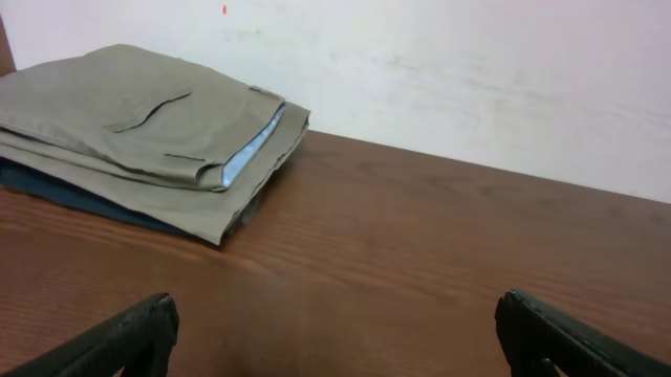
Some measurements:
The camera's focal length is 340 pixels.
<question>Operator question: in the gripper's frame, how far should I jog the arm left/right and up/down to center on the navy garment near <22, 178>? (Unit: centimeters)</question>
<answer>30.2 left and 6.1 down</answer>
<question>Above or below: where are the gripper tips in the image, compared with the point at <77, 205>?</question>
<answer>below</answer>
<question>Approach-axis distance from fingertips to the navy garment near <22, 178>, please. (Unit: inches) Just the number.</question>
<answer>8.8</answer>
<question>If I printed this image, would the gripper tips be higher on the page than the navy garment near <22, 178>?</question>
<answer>no</answer>
